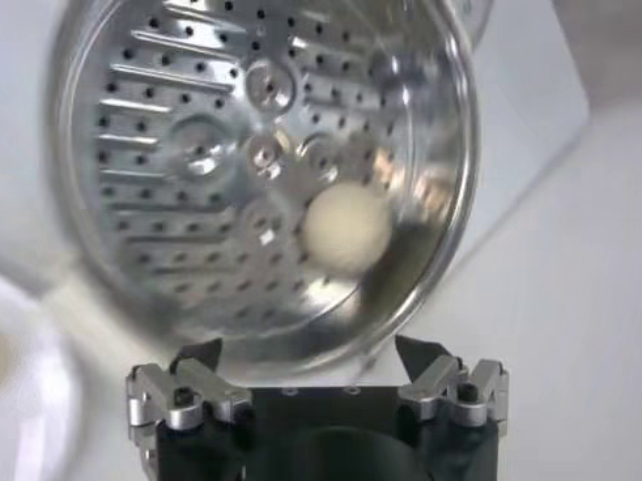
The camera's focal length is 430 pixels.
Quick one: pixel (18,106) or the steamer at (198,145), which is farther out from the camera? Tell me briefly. Pixel (18,106), I'd say.
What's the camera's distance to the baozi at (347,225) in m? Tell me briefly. Approximately 0.335 meters.
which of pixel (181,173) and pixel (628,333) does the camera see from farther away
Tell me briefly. Pixel (628,333), I'd say.
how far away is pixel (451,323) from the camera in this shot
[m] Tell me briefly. Roughly 0.590 meters.
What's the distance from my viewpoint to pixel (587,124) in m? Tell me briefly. Close to 0.738 meters.
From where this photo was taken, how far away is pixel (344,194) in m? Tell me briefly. About 0.346 meters.
